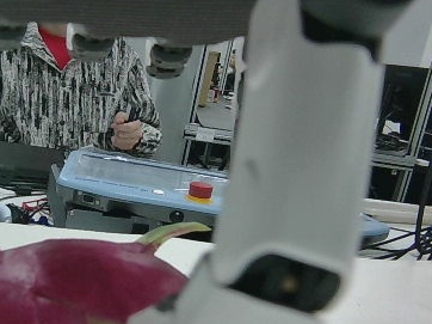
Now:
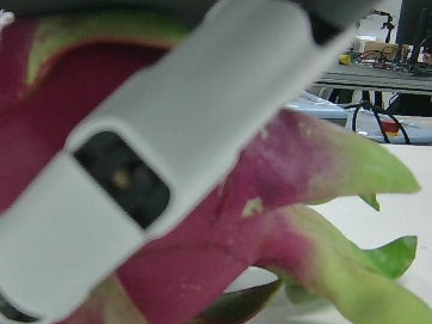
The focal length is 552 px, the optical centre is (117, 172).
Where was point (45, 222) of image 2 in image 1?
out of view
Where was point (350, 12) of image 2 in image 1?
on the gripper
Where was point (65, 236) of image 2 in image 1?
out of view
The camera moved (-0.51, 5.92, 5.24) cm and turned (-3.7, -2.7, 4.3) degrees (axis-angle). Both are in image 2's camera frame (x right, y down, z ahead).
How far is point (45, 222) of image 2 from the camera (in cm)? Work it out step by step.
Match in image 1: out of view, so can't triangulate
Estimated depth ≈ 7.8 cm
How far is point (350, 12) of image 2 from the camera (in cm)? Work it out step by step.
Match in image 1: it moves with the camera, so can't triangulate
Estimated depth ≈ 7.2 cm
